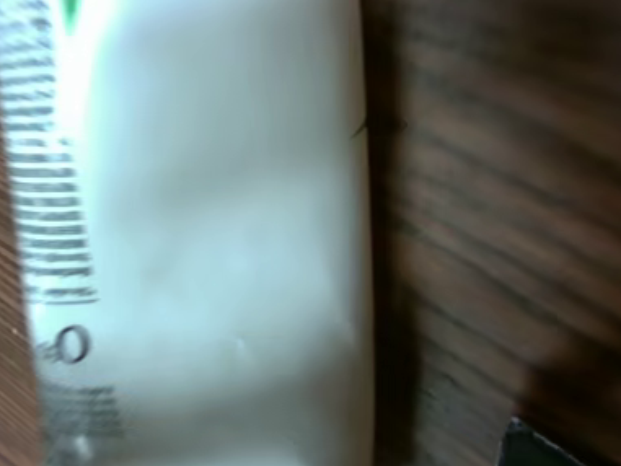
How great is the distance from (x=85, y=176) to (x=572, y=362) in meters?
0.088

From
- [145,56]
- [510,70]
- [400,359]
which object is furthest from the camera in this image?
[400,359]

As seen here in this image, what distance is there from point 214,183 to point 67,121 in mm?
21

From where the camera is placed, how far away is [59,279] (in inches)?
2.83

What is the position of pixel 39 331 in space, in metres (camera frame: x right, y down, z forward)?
(-0.040, 0.015, 0.074)

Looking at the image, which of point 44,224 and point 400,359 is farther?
point 400,359

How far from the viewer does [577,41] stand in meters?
0.087

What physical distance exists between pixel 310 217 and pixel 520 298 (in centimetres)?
4.5

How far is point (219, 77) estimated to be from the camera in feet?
0.231

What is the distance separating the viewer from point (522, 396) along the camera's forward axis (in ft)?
0.340

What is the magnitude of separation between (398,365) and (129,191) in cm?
6.8

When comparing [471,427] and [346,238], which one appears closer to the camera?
[346,238]

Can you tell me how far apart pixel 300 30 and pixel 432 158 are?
0.037 m

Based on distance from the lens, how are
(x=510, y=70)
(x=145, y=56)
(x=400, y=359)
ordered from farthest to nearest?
(x=400, y=359)
(x=510, y=70)
(x=145, y=56)

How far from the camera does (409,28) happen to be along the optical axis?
0.094 metres

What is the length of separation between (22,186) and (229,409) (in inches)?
1.78

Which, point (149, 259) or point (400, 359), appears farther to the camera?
point (400, 359)

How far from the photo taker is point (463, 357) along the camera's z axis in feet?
0.346

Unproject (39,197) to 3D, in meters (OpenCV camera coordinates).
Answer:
(-0.038, -0.005, 0.069)

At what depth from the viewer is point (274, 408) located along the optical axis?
0.082 m

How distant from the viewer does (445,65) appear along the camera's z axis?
0.093m

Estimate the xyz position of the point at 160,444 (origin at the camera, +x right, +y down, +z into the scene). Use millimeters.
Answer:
(-24, 33, 80)

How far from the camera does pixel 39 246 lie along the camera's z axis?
7.1 cm
